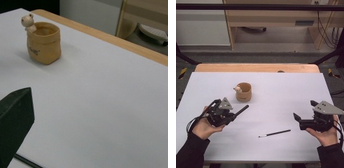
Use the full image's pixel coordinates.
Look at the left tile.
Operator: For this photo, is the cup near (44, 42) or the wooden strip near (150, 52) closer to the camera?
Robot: Looks like the cup.
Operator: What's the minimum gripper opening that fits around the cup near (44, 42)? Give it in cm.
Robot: 7.8 cm wide.
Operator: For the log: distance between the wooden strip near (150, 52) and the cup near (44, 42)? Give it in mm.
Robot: About 342 mm apart.
